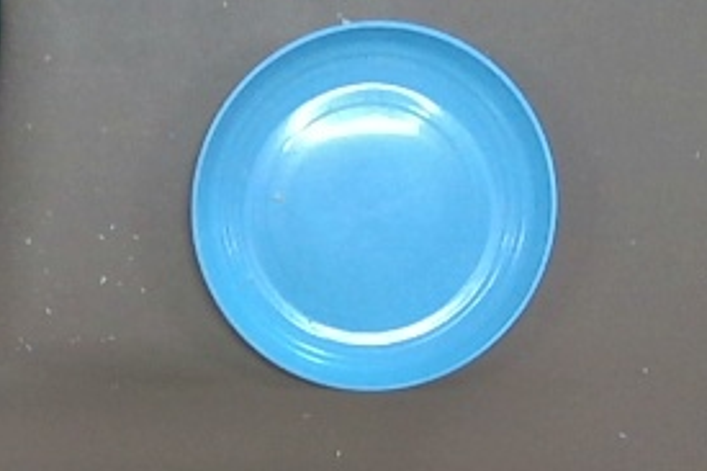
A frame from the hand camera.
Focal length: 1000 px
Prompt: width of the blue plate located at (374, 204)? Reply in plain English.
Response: Measured across, the blue plate located at (374, 204) comes to 197 mm.

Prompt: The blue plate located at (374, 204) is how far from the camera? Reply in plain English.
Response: The blue plate located at (374, 204) is at a depth of 556 mm.

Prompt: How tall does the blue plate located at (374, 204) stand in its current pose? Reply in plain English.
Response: In this pose, the height of the blue plate located at (374, 204) is 21 mm.

